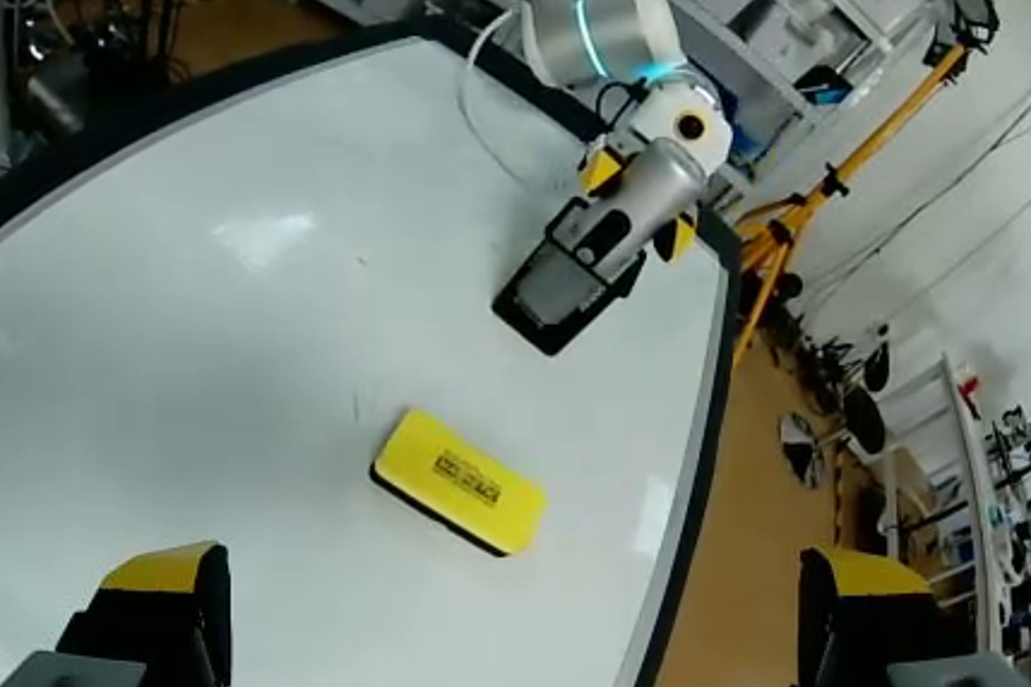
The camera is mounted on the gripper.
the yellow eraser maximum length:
4 inches
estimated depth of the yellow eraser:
12 inches
